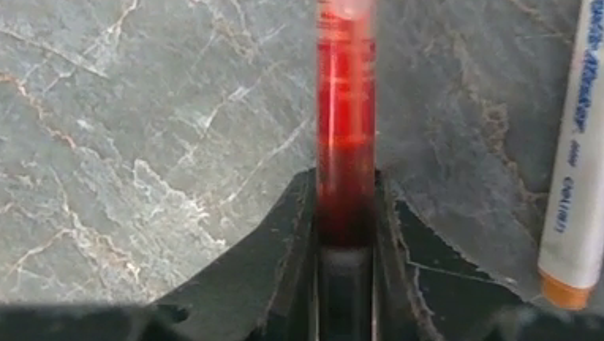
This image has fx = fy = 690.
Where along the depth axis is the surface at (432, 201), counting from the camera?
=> Roughly 15.3 centimetres from the viewpoint.
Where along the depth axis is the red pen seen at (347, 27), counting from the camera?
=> Roughly 11.2 centimetres from the viewpoint.
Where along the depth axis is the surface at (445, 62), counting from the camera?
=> Roughly 14.3 centimetres from the viewpoint.
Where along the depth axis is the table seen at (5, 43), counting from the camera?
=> Roughly 15.4 centimetres from the viewpoint.
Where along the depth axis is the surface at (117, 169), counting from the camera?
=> Roughly 16.0 centimetres from the viewpoint.
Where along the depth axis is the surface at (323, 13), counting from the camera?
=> Roughly 11.3 centimetres from the viewpoint.
